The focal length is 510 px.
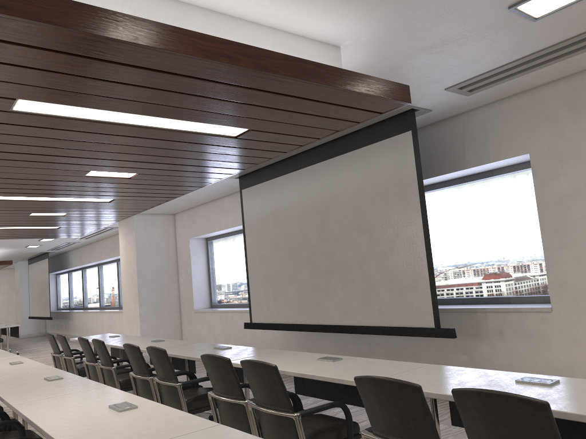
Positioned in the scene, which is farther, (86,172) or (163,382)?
(86,172)

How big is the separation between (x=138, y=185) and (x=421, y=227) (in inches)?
113

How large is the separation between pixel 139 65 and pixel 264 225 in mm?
4639

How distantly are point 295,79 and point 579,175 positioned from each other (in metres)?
2.96

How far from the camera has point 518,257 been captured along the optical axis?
17.2 ft

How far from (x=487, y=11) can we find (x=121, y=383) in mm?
4736

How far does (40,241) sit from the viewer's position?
1351 centimetres

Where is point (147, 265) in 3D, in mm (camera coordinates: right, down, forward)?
(-2905, 918, 10162)

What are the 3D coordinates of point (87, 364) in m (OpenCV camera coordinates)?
(-2.42, 1.71, 5.96)

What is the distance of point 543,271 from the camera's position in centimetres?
504

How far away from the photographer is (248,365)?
3.02 meters

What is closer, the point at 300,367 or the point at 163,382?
the point at 300,367

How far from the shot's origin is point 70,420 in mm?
2537

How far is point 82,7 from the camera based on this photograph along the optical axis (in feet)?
6.81

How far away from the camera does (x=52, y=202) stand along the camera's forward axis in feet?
18.7

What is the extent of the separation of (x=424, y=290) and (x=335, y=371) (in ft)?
6.50

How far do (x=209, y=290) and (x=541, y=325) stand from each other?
6.88 metres

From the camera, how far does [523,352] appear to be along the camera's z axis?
4.77 metres

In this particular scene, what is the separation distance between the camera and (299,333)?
741 centimetres

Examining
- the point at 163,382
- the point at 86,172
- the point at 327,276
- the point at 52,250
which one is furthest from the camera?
the point at 52,250

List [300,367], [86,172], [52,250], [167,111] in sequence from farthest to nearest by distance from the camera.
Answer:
[52,250] → [86,172] → [300,367] → [167,111]

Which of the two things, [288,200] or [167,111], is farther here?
[288,200]

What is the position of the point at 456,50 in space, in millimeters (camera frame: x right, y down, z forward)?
(1193, -1237, 3694)
